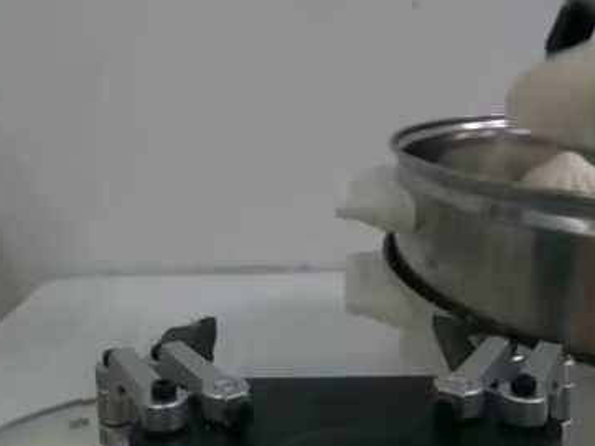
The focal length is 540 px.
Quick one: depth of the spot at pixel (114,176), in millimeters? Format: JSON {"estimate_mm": 675}
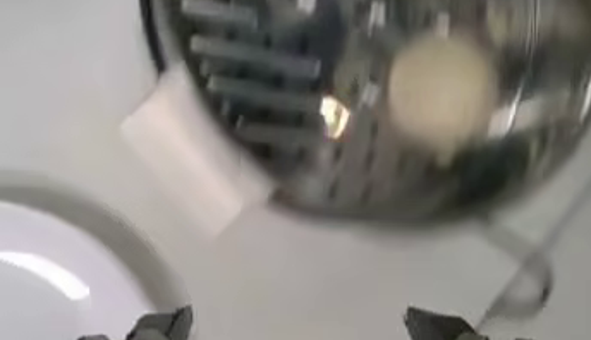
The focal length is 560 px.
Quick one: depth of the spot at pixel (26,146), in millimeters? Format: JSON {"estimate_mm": 445}
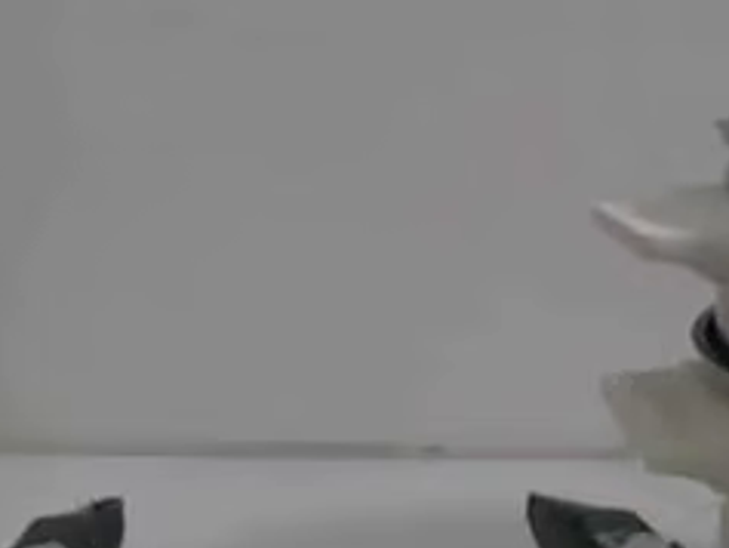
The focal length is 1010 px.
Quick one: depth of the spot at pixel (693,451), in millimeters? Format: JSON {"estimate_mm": 296}
